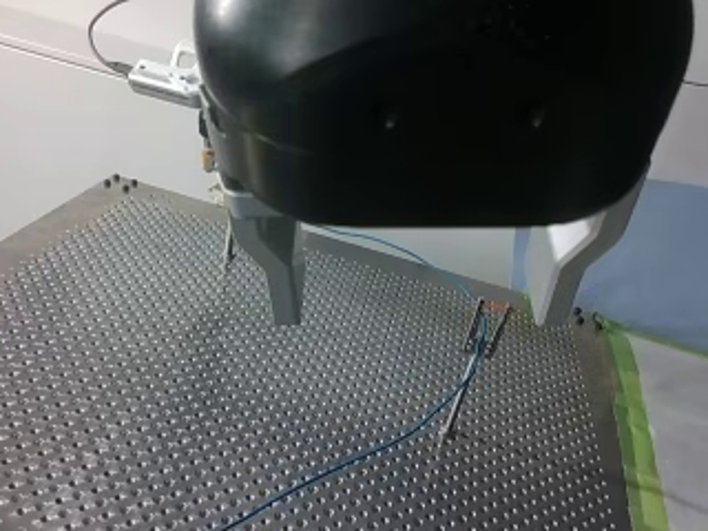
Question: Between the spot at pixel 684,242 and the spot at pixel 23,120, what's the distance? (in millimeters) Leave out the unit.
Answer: 1480

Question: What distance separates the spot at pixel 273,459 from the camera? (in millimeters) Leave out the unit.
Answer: 637

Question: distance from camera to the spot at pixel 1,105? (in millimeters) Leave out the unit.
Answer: 1605

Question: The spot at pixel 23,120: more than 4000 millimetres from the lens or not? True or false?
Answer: False

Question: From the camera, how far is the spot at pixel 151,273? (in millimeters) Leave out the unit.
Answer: 878

